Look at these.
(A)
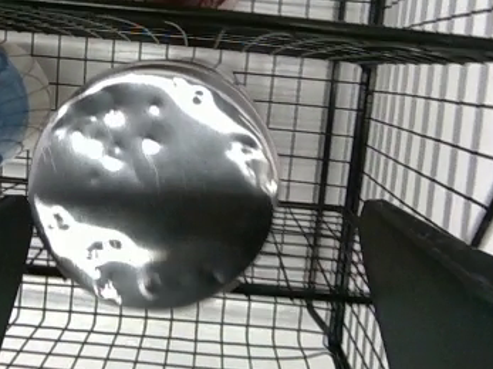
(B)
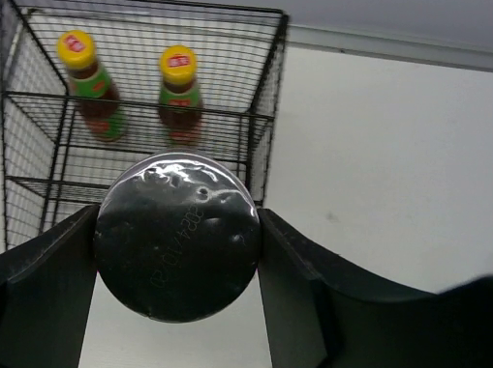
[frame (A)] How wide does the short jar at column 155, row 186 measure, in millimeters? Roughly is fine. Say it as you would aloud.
Fifty-six millimetres.

